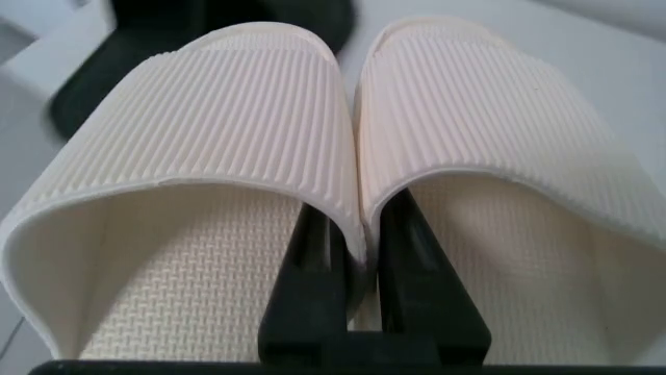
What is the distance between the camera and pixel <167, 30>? Depth: 349 mm.
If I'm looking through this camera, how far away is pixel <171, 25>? Approximately 350 mm.
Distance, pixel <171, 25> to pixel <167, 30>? About 7 mm, straight-line.
